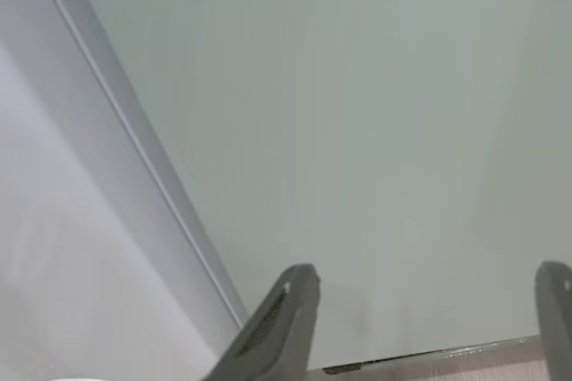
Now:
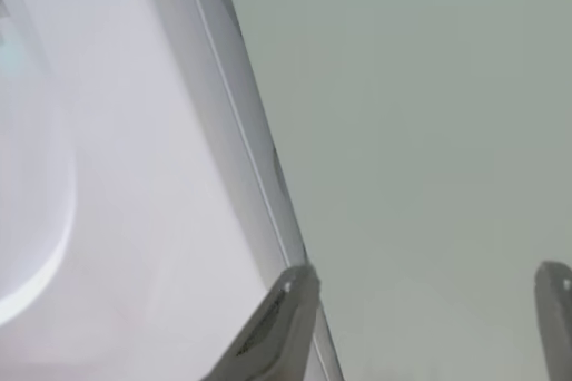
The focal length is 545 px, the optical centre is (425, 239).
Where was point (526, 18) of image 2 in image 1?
out of view
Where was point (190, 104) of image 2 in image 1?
out of view
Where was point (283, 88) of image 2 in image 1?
out of view
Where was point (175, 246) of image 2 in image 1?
out of view
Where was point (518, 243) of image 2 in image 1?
[467, 167]
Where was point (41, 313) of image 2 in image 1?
out of view
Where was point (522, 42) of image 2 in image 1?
out of view
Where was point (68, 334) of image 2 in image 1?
out of view
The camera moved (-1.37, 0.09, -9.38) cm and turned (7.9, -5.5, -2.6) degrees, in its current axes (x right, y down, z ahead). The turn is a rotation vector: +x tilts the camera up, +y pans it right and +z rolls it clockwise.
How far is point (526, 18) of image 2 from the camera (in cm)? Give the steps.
Same point in image 1: out of view, so can't triangulate
Depth by eye: about 30.3 cm
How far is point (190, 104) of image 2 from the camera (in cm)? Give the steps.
Same point in image 1: out of view, so can't triangulate
Depth by eye: about 31.4 cm
